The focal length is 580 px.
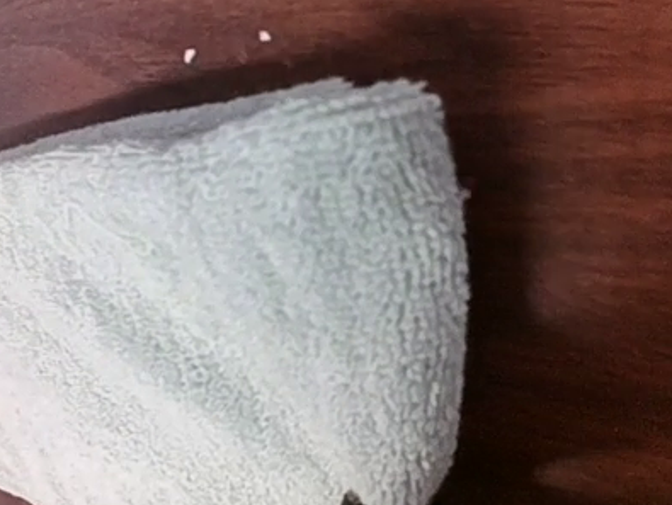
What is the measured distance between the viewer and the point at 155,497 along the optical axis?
0.478 ft

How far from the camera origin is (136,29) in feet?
0.406

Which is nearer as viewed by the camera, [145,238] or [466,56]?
[466,56]

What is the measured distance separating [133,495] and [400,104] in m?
0.135

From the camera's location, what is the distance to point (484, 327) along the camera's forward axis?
0.090m

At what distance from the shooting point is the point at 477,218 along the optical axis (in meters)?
0.087

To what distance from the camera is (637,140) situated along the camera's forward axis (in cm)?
7.1

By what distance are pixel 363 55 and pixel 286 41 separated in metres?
0.017

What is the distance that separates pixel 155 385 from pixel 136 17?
86 mm

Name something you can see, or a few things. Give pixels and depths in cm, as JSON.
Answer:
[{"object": "towel", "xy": [208, 344], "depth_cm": 11.5}]

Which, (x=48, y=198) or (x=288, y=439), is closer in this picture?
(x=288, y=439)

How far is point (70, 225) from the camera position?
0.439 feet

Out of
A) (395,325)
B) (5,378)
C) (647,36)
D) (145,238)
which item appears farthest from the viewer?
(5,378)

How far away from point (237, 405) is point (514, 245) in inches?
2.54

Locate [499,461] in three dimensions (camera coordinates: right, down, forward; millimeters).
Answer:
(28, 37, 94)

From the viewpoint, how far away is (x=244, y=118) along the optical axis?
0.099m

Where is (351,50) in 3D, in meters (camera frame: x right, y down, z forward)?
(0.002, -0.034, 0.093)

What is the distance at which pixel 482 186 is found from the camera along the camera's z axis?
0.085 metres
